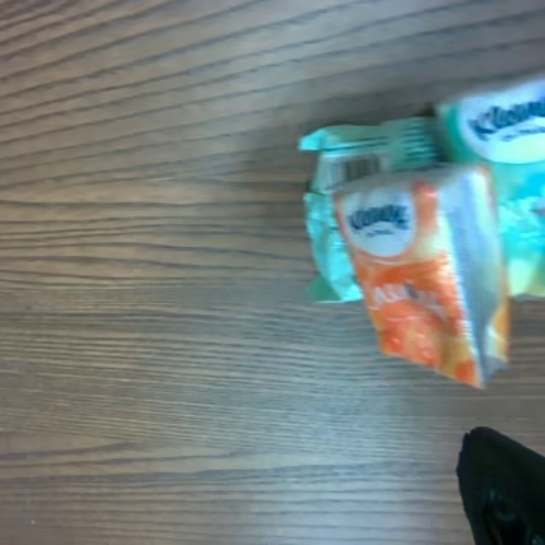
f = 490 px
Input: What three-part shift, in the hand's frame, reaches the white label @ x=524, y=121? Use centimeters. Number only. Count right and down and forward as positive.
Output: +8.9, -5.1, +7.9
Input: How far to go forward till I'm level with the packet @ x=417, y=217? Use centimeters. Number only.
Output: 7.6
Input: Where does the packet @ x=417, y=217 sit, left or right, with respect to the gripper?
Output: right
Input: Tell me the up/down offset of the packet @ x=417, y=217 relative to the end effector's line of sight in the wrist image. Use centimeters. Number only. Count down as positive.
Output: -2.2
